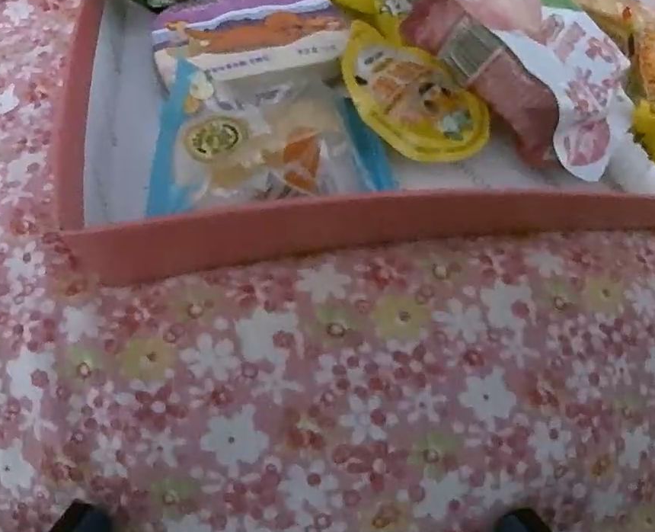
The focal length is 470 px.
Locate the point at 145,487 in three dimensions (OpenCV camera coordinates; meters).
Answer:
(-0.043, 0.050, 0.094)

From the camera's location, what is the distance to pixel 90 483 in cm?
9.2

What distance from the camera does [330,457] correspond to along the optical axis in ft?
0.335

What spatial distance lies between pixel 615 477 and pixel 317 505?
87 millimetres

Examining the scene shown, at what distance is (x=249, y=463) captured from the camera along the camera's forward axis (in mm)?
99

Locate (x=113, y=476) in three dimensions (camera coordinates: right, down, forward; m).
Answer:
(-0.051, 0.048, 0.094)

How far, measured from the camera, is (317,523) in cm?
9.5

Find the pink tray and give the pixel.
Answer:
(398, 229)

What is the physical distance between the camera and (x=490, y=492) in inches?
3.99

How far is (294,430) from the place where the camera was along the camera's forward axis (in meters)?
0.104

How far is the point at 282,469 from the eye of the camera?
3.92 inches

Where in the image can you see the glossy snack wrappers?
[421, 92]

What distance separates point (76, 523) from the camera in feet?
0.237
